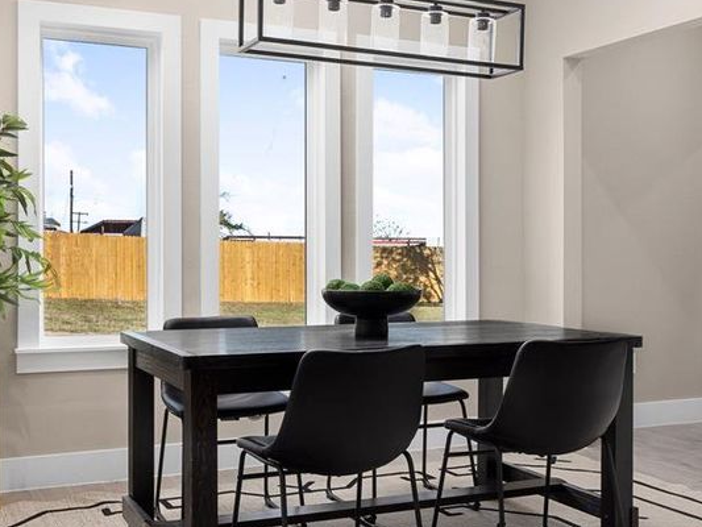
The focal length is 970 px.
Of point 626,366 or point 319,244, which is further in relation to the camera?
point 319,244

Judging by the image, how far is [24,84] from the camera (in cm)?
457

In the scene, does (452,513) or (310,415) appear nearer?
(310,415)

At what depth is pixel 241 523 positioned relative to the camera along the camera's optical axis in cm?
322

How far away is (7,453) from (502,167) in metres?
3.11

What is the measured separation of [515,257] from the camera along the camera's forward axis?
19.0ft

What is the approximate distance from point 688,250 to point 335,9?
3650mm

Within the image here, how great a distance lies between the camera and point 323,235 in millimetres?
5280

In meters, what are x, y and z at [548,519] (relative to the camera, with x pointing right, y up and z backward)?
(0.79, -1.02, -3.87)

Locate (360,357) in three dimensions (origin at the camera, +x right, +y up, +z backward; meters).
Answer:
(0.03, -0.28, -2.84)

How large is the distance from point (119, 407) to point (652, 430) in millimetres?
3169

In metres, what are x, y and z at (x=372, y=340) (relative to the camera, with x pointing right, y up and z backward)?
(0.08, -0.28, -3.49)

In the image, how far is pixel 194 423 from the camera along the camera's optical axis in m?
2.92

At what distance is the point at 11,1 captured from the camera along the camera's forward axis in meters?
4.57

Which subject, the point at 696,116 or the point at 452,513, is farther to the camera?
the point at 696,116

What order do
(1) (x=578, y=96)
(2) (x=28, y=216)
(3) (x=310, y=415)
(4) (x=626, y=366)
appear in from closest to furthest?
1. (3) (x=310, y=415)
2. (4) (x=626, y=366)
3. (2) (x=28, y=216)
4. (1) (x=578, y=96)

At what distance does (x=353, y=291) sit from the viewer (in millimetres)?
3469

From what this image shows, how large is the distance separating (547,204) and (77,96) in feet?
8.70

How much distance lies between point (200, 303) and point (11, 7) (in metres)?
1.67

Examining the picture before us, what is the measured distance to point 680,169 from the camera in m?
6.11

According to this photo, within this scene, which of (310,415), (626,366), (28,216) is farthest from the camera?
(28,216)

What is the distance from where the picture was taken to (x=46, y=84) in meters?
4.78

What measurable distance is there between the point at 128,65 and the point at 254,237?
1097 mm
